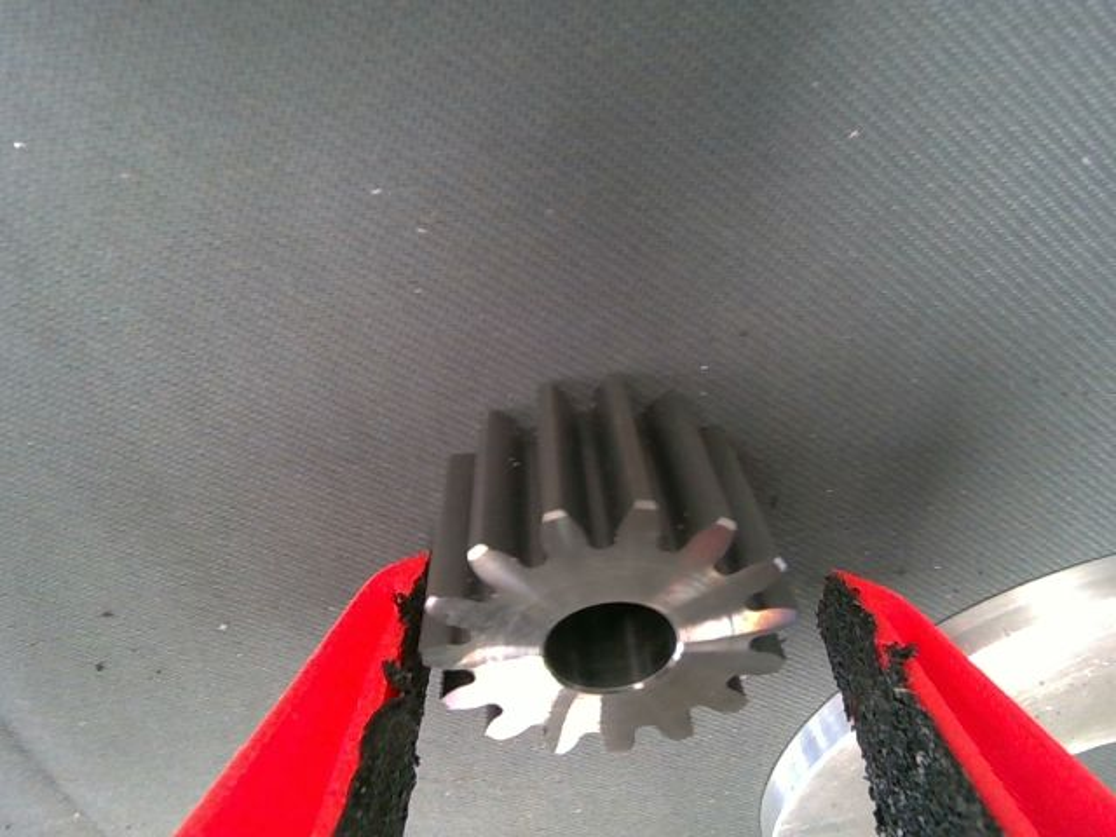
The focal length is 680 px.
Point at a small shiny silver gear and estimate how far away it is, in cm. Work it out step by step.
Pixel: (605, 585)
Endpoints: (436, 535), (793, 605)
Size in pixels = sqrt((793 - 436)^2 + (605 - 535)^2) = 364 px
Physical size: about 4.1 cm
Depth = focal length * physical size / size in pixels = 680 * 4.1 / 364 = 7.7 cm
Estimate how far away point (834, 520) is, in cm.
9.9
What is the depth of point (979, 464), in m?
0.095
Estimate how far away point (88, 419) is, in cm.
8.1
